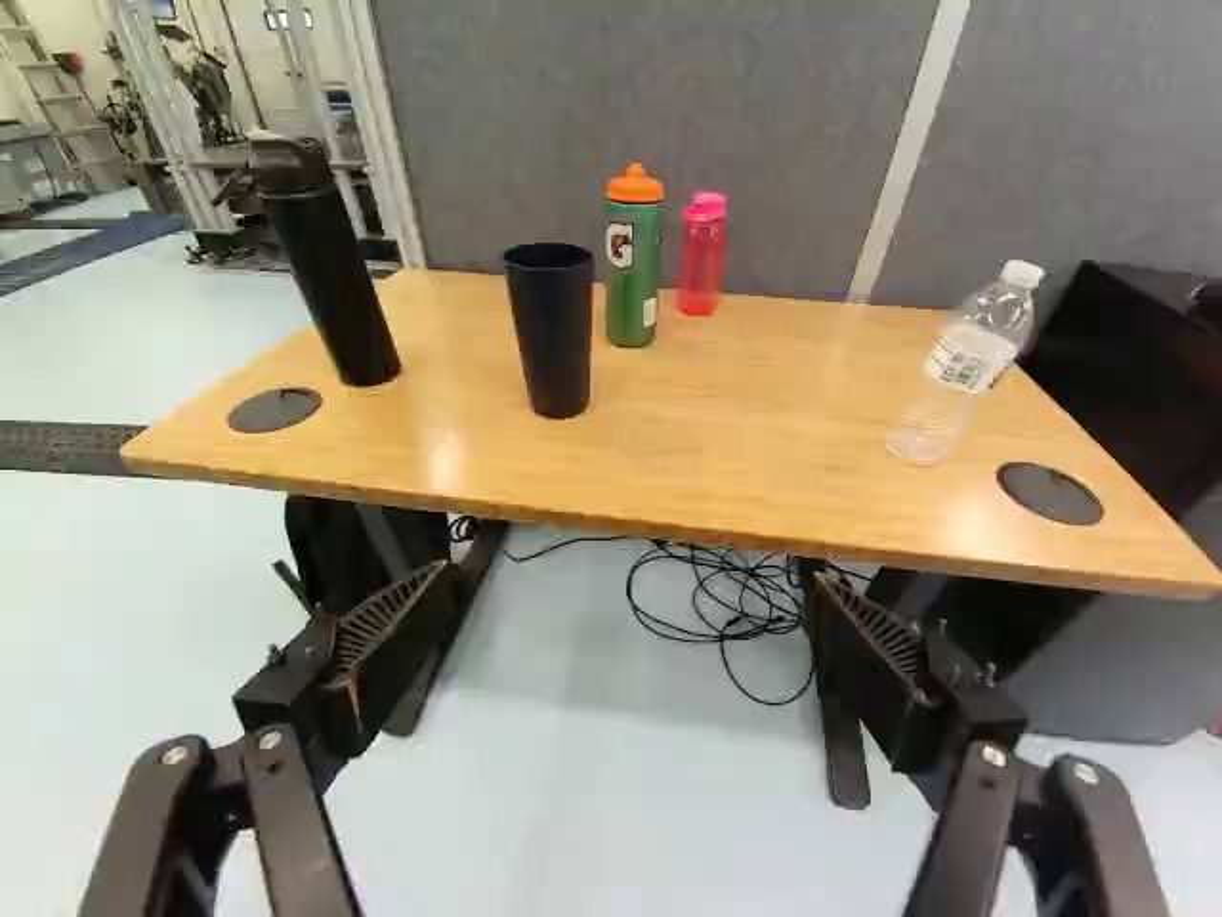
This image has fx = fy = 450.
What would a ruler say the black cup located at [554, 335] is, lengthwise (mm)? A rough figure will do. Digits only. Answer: 184
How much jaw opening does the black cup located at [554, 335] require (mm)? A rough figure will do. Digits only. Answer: 78
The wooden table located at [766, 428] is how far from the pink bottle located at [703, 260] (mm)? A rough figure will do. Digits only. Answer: 339
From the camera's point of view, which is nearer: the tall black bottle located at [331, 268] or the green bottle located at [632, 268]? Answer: tall black bottle
